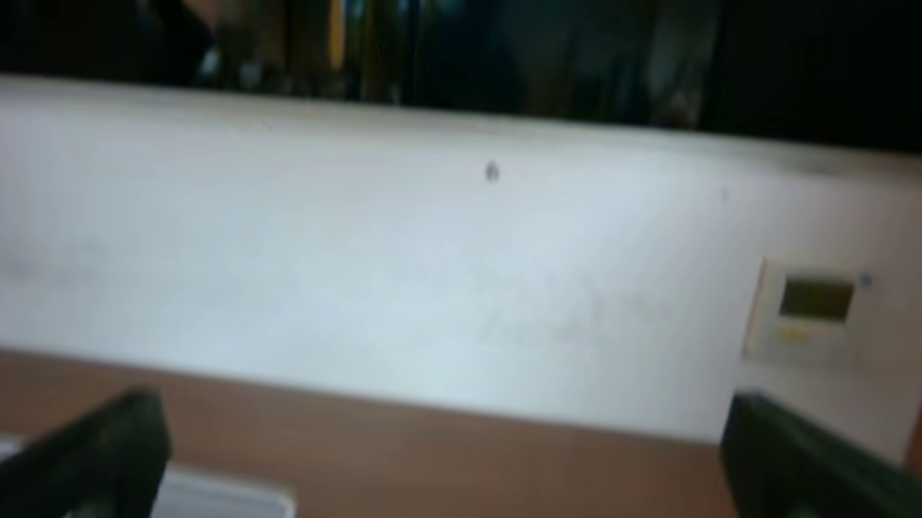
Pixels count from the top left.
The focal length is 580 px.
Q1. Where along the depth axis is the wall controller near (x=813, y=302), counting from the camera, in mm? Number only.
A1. 694

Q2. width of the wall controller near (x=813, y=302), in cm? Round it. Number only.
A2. 13

